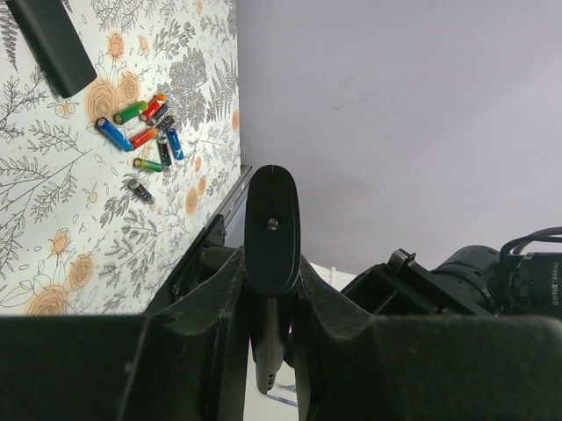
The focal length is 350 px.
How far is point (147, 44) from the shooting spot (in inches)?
13.40

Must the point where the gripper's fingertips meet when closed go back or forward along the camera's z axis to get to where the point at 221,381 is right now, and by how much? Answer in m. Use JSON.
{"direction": "back", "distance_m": 0.092}

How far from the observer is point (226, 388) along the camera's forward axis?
0.063 metres

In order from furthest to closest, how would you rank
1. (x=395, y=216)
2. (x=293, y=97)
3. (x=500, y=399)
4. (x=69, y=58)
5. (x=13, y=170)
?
(x=395, y=216), (x=293, y=97), (x=69, y=58), (x=13, y=170), (x=500, y=399)

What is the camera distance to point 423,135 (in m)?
0.654

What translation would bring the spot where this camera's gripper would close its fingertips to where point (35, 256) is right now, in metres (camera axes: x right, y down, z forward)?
(-0.169, 0.013, 0.094)

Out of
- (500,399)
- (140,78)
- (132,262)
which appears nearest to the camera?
(500,399)

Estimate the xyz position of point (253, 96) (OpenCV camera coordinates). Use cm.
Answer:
(-4.1, -23.1, 68.0)

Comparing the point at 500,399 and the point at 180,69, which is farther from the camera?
the point at 180,69

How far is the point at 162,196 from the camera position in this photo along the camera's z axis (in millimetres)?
412

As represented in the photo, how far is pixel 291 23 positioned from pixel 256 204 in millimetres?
606

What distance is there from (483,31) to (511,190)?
309 millimetres

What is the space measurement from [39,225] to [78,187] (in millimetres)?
45

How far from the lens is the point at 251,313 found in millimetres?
96

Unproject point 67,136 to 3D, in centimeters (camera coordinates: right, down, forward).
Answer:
(-15.6, -5.8, 25.7)

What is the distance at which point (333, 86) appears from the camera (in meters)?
0.641

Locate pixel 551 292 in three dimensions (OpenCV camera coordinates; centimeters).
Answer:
(18.7, 5.3, 22.8)

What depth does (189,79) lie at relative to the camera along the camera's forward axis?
43.6cm

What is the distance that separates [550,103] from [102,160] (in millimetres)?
694

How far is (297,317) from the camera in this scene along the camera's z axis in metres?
0.074

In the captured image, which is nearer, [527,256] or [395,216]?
[527,256]

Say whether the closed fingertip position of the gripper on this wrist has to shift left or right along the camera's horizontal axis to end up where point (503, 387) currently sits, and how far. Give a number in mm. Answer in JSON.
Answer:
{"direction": "right", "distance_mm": 21}

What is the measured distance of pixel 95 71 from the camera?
0.865 feet

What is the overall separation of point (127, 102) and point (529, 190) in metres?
0.726

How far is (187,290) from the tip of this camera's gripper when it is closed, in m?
0.379

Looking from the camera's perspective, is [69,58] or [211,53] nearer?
[69,58]

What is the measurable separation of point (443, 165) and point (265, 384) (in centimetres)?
66.8
